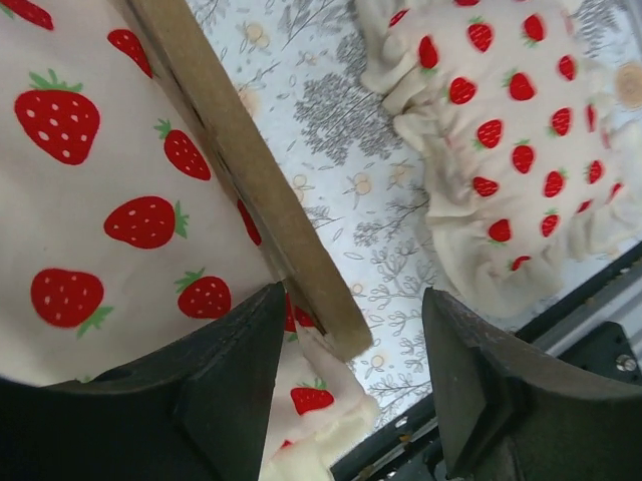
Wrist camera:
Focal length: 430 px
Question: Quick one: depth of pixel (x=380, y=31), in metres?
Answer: 0.26 m

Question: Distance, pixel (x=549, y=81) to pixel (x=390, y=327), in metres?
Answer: 0.19 m

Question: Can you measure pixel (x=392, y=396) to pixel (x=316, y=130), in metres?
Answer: 0.19 m

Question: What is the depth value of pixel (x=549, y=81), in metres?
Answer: 0.25 m

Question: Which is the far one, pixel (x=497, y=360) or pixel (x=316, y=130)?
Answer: Pixel (x=316, y=130)

